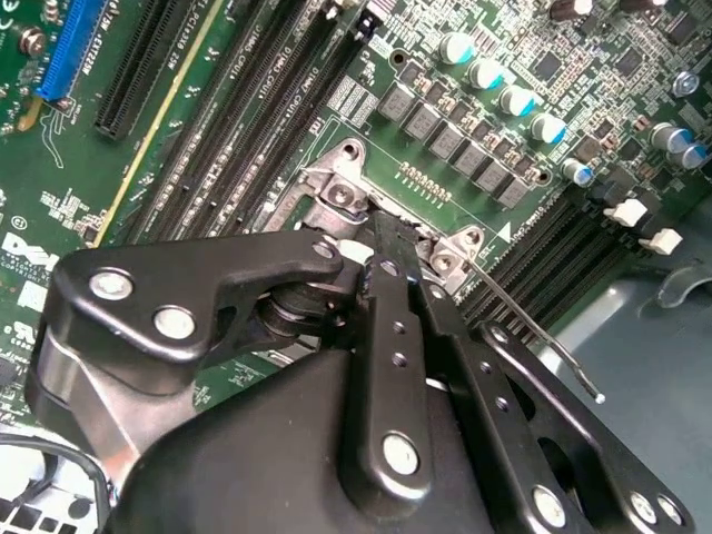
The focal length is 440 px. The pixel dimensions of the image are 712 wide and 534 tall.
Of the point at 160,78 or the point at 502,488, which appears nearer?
the point at 502,488

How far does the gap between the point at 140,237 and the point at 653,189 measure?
188 millimetres

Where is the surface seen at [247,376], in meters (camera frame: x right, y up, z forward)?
(-0.047, -0.049, 0.191)

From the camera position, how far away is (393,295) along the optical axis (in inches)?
4.25

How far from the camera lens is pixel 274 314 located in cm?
10.8

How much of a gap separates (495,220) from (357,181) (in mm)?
54

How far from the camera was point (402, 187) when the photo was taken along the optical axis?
15.5 cm

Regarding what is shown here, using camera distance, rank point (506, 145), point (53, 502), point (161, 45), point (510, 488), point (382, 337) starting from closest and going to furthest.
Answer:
point (510, 488), point (382, 337), point (161, 45), point (506, 145), point (53, 502)

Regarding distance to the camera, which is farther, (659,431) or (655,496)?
(659,431)

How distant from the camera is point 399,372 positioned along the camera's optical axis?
8.0cm

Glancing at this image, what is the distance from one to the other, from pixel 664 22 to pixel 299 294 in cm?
14.0

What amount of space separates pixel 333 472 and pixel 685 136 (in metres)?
0.156

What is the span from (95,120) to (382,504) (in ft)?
0.435

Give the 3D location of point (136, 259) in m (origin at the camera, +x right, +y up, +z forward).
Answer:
(-0.038, 0.001, 0.077)

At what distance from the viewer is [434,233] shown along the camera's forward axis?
158mm

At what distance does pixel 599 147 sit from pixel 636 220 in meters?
0.028

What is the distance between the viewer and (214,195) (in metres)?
0.151

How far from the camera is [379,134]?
0.146 m

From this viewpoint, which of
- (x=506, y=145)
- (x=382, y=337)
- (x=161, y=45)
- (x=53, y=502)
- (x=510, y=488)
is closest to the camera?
(x=510, y=488)

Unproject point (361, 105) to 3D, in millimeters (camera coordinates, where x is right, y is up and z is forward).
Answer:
(2, 52, 142)

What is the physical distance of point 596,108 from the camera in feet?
0.479

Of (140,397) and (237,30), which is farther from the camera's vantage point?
(237,30)

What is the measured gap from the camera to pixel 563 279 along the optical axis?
174 mm
